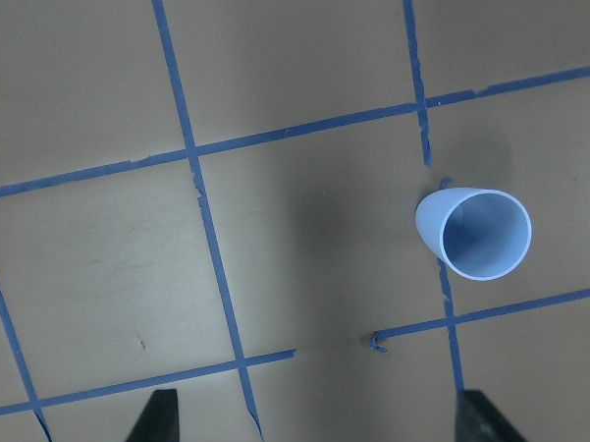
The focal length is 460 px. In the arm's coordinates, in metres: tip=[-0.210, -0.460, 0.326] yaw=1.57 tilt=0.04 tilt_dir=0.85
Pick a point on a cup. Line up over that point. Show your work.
Cup: pixel (475, 228)
Spot straight below the gripper: (282, 247)
Error right in the image ≈ 0.198 m
Error up in the image ≈ 0.018 m
Image right, in the arm's axes = (cos(yaw), sin(yaw)) = (cos(1.57), sin(1.57)) = (0.001, 1.000)
Image up, in the arm's axes = (-sin(yaw), cos(yaw)) = (-1.000, 0.001)
Move = error right × image right + error up × image up = 0.198 × (0.001, 1.000) + 0.018 × (-1.000, 0.001) = (-0.018, 0.198) m
Target = tip + move = (-0.210, -0.460) + (-0.018, 0.198) = (-0.228, -0.262) m
Distance to move = √((-0.018)² + 0.198²) = 0.199 m
Lined up before the move (within 0.02 m)? 0.199 ≥ 0.02, so no
